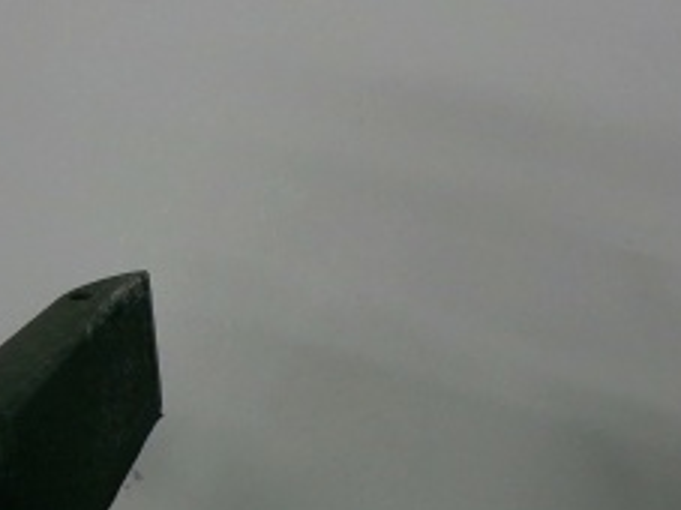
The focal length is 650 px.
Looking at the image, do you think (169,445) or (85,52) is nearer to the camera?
(169,445)

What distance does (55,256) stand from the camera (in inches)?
5.50

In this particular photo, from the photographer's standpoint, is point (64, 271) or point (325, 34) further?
point (325, 34)

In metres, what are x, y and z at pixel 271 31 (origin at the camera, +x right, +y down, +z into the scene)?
(-0.018, -0.059, 0.172)

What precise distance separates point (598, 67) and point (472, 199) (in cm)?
5.3

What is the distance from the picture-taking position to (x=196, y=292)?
133 millimetres

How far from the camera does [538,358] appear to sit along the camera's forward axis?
122mm

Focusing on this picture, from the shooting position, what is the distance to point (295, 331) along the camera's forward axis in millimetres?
128

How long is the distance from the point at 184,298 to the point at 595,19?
4.98 inches

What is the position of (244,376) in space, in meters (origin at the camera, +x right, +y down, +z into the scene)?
(-0.018, 0.023, 0.124)

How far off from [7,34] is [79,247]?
75mm

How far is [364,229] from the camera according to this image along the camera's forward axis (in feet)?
0.456

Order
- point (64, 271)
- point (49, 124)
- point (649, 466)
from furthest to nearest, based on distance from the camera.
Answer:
point (49, 124) → point (64, 271) → point (649, 466)

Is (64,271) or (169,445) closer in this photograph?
(169,445)

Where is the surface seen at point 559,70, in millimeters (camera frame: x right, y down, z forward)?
(55, -46, 160)

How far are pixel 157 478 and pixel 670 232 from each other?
0.369 ft

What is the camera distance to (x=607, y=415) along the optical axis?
4.55 inches

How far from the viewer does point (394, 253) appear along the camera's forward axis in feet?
0.445

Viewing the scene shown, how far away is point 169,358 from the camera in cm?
12.6

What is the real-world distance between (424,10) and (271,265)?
3.38 inches

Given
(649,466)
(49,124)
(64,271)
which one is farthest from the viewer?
(49,124)

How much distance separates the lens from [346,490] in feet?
0.367

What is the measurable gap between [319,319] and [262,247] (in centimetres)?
2.1
